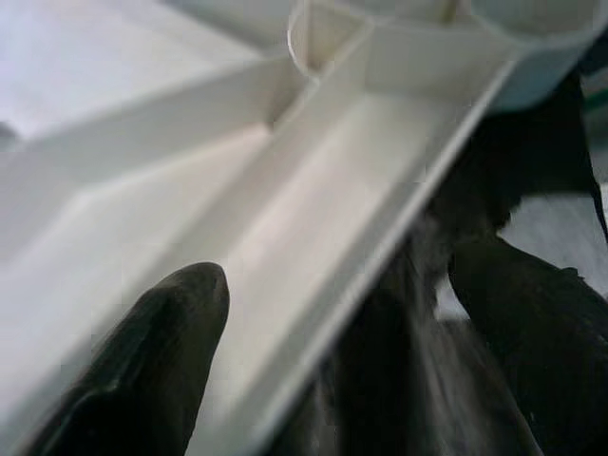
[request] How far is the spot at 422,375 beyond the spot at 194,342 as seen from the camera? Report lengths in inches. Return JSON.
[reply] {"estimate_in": 2.0}
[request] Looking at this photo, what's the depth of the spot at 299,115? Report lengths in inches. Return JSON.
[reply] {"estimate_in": 5.7}
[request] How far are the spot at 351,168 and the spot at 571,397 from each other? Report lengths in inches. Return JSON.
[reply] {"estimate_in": 4.3}
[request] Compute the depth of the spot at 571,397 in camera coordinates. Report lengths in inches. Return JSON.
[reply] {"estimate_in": 2.4}
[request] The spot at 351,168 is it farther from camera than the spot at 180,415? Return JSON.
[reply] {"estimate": true}
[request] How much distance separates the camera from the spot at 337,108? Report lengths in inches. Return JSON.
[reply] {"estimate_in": 6.4}
